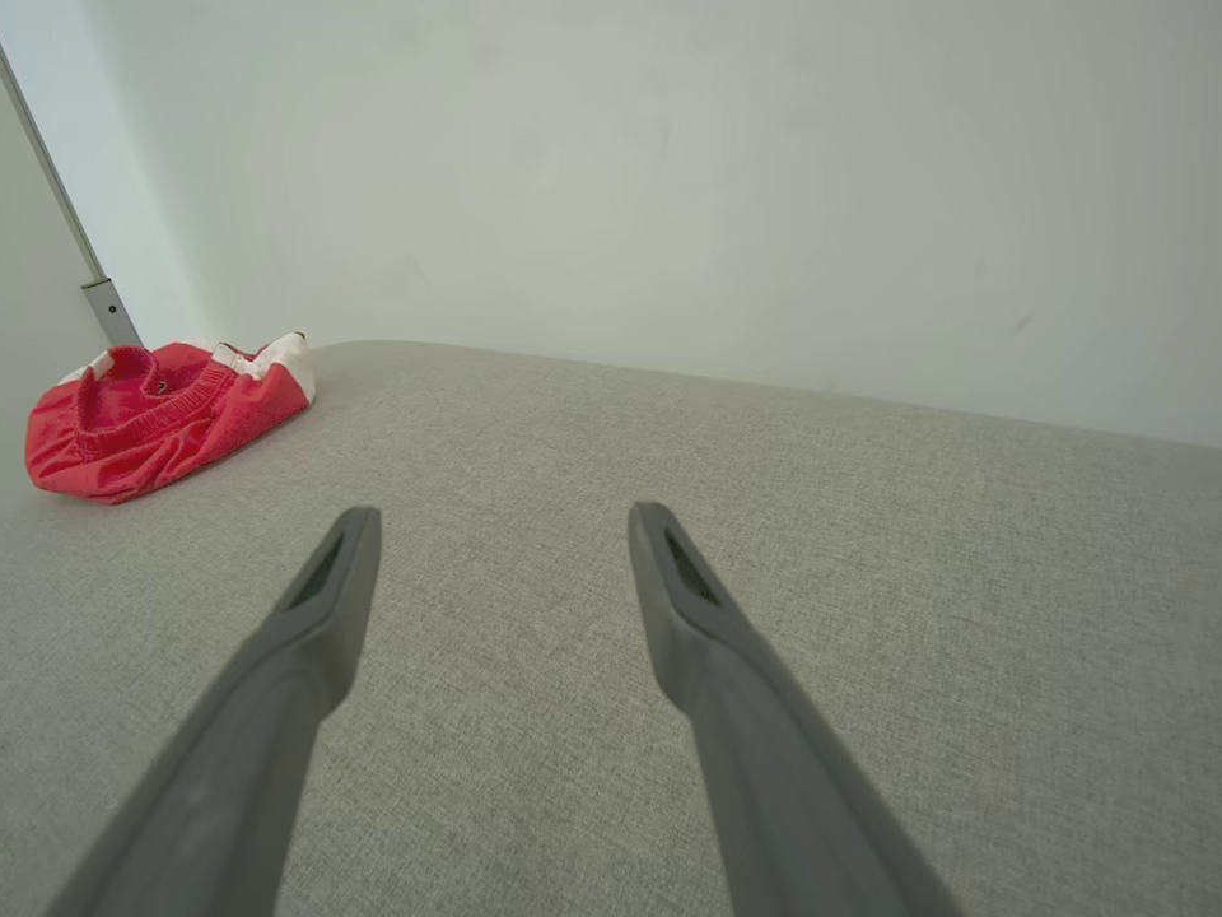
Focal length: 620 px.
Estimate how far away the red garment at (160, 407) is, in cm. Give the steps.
Real size ~ 19.4 cm
Opposite edges: (26, 459), (309, 351)
Size in pixels = sqrt((309 - 26)**2 + (459 - 351)**2) = 303 px
Depth = focal length * real size / size in pixels = 620 * 19.4 / 303 = 39.7 cm
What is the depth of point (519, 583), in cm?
24.5
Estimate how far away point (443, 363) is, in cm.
48.6
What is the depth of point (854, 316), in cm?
47.6
